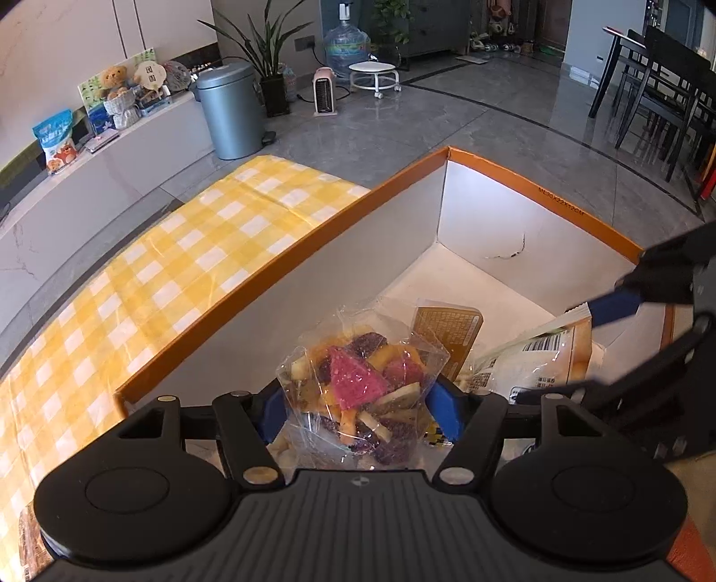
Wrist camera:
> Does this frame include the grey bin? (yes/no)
yes
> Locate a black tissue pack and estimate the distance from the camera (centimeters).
not in this picture
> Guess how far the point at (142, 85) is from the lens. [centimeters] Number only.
97.7
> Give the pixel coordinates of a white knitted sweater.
not found
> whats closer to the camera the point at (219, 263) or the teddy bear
point at (219, 263)
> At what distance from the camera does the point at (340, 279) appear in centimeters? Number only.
22.4
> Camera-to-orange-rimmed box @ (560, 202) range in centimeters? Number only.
21.2
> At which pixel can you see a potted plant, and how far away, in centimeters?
(269, 58), 129.5 centimetres
